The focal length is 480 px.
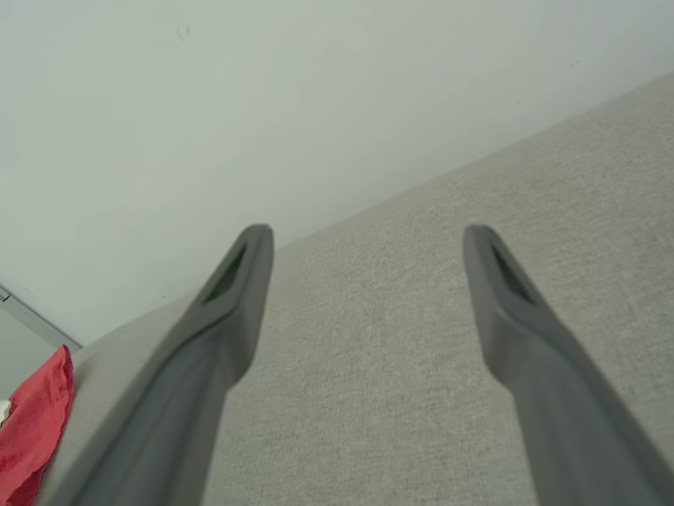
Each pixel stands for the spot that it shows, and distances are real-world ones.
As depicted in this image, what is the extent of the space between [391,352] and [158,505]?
256mm

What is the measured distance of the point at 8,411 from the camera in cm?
60.0

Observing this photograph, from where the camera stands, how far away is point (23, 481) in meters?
0.44

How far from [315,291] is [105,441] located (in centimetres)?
35.3

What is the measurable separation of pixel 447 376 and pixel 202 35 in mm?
504

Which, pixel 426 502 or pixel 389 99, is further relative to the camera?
pixel 389 99

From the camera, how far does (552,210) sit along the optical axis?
1.040 ft

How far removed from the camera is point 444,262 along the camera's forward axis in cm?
34.2

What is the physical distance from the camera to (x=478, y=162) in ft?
1.42

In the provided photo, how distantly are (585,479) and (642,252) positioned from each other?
23.5cm

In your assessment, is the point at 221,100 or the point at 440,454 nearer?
the point at 440,454

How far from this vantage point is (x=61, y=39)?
0.61 metres

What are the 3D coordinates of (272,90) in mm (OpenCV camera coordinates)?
(-82, -207, 600)

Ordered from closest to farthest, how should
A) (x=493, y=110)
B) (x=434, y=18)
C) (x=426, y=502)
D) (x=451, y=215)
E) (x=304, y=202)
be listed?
(x=426, y=502), (x=451, y=215), (x=434, y=18), (x=493, y=110), (x=304, y=202)

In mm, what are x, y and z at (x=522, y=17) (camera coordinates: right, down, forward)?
(204, -260, 496)

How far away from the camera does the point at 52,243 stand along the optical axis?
85.1 centimetres

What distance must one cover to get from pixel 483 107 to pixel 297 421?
0.43 meters

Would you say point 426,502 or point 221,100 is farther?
point 221,100

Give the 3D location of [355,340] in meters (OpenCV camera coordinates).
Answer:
(0.013, 0.060, 0.338)

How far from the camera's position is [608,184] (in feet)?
0.99

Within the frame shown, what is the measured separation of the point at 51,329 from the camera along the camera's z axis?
997mm

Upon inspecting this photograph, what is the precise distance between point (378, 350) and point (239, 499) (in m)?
0.12

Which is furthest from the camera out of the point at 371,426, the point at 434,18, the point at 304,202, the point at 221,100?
the point at 304,202
